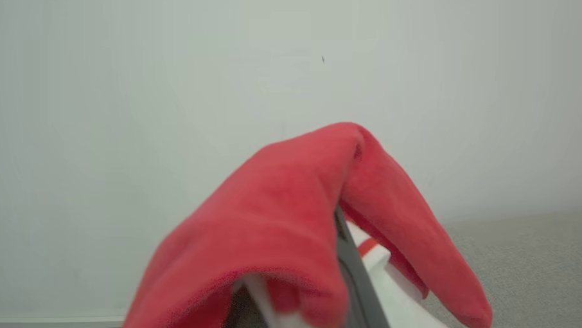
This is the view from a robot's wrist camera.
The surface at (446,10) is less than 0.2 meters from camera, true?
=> nope
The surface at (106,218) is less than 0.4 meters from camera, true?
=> nope
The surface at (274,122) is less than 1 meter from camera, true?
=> yep
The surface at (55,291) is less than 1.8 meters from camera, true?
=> yep
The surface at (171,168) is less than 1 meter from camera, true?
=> yep
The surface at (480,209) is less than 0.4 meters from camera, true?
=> nope
